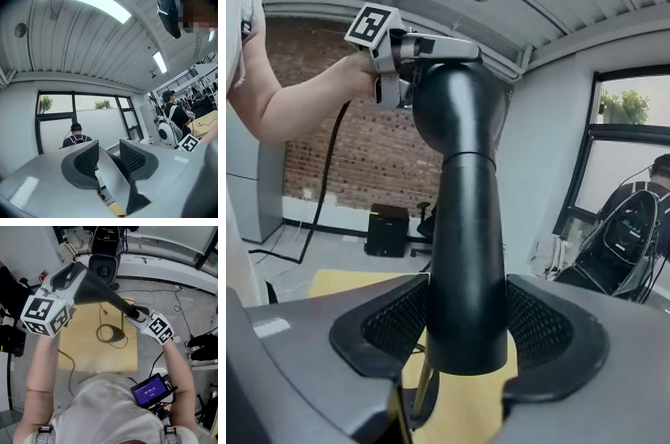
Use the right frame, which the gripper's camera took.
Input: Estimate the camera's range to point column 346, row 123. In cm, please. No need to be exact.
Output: roughly 160 cm
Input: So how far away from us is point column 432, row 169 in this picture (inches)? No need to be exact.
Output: roughly 83 in
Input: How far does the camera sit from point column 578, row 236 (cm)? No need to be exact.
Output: roughly 152 cm
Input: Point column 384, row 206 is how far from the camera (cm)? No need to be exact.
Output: roughly 202 cm
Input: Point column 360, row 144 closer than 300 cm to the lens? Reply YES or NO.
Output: YES
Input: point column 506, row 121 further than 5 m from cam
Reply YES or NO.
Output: NO
